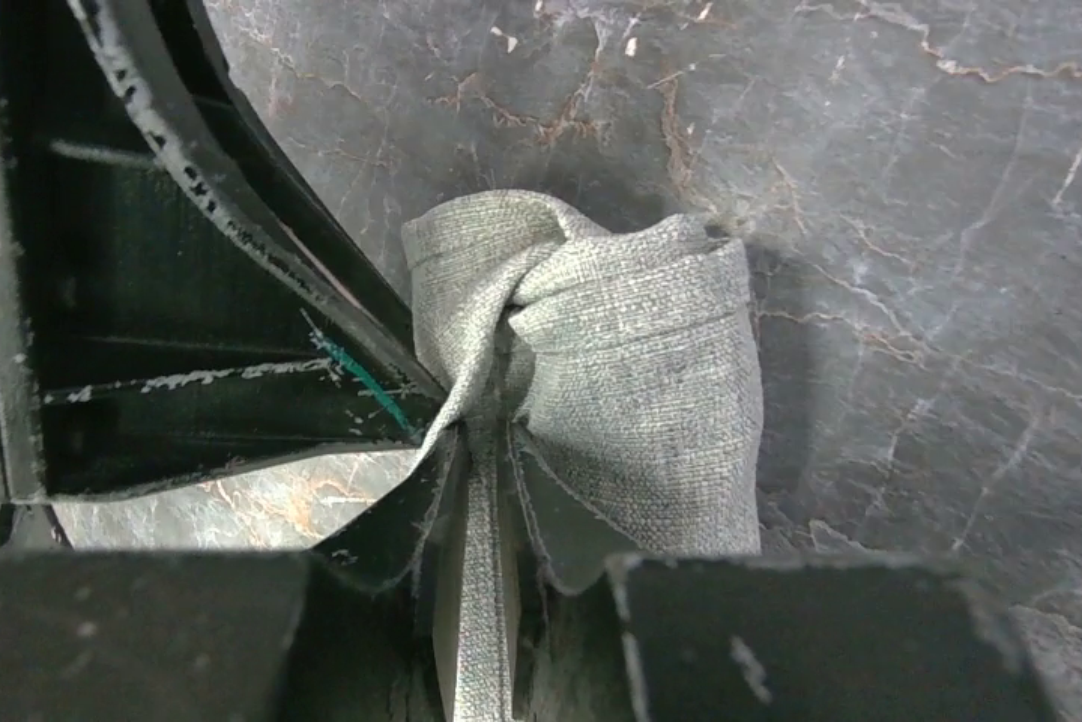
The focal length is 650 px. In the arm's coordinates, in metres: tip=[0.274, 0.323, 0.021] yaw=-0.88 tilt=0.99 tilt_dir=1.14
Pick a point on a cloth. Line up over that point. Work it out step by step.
Cloth: pixel (586, 342)
Where the gripper would land: (481, 436)
Gap right in the picture ≈ 0.028 m
Gap up in the picture ≈ 0.022 m
Picture right, in the arm's axes = (cos(yaw), sin(yaw)) = (cos(-0.88), sin(-0.88)) = (0.637, -0.771)
Picture up, in the arm's axes = (-sin(yaw), cos(yaw)) = (0.771, 0.637)
Move = gap right × picture right + gap up × picture up = 0.028 × (0.637, -0.771) + 0.022 × (0.771, 0.637) = (0.035, -0.008) m
Goal = tip + move = (0.274, 0.323) + (0.035, -0.008) = (0.309, 0.315) m
Distance to move = √(0.035² + (-0.008)²) = 0.036 m
Lined up already (within 0.02 m)? 0.036 ≥ 0.02, so no
